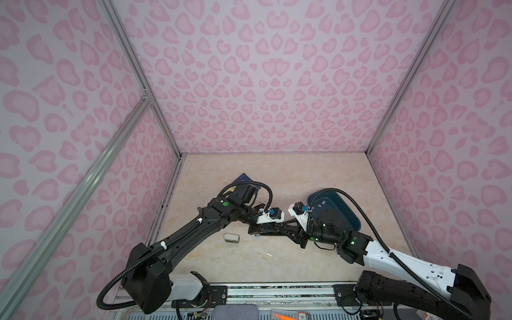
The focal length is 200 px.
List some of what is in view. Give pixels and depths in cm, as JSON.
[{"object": "aluminium diagonal frame bar", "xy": [139, 108], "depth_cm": 86.8}, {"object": "aluminium base rail", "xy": [318, 299], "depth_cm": 74.7}]
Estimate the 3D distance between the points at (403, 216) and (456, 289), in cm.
65.3
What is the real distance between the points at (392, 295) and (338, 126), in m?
0.82
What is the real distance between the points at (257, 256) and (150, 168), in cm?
67.4
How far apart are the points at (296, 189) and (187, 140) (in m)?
0.70
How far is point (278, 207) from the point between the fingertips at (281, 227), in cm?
14.1
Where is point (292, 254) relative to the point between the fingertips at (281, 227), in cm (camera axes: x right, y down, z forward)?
5.9, 14.9, 11.8
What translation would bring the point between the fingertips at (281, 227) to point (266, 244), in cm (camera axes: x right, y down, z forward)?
-5.4, 12.1, 15.1
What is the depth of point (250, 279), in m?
0.80
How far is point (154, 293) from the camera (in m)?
0.41
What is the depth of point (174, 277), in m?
0.53
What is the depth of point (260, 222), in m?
0.66
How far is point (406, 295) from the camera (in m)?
0.54
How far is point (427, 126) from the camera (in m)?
0.84
